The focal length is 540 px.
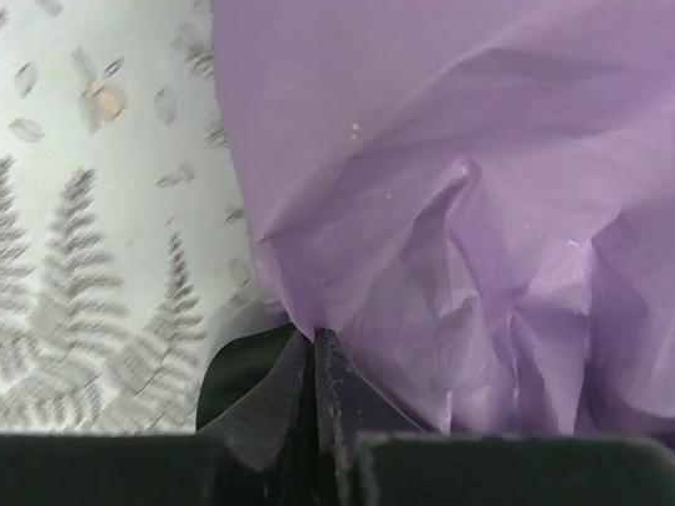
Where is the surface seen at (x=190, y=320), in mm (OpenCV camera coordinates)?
(-45, 21, 162)

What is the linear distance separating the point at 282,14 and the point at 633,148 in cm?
11.5

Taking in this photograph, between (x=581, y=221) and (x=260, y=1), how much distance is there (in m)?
0.12

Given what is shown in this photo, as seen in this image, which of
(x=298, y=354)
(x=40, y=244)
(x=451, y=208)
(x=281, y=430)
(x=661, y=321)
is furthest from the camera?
(x=661, y=321)

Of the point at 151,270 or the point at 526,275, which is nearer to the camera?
the point at 151,270

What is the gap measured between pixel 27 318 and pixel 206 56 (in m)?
0.09

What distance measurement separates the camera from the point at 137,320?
158 mm

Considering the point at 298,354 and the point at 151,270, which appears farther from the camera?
the point at 151,270

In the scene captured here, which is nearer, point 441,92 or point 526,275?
point 441,92

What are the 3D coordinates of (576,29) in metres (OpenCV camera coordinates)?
(0.066, -0.062, 0.154)

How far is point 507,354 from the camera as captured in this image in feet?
0.60

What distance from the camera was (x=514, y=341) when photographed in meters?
0.18

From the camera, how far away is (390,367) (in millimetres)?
168

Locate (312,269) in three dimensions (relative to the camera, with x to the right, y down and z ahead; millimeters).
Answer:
(-7, 5, 156)

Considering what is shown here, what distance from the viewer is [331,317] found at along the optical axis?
6.27 inches

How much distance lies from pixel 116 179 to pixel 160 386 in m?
0.07

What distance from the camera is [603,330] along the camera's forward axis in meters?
0.19

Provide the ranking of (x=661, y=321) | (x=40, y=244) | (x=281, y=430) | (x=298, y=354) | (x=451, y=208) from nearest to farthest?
(x=281, y=430)
(x=298, y=354)
(x=40, y=244)
(x=451, y=208)
(x=661, y=321)

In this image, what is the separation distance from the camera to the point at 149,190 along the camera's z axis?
14.6 centimetres

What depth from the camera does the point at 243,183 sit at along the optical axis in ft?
0.49

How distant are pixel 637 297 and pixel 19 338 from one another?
0.20 metres

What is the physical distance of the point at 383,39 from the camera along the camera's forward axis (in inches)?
5.65

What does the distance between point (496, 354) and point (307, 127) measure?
98mm
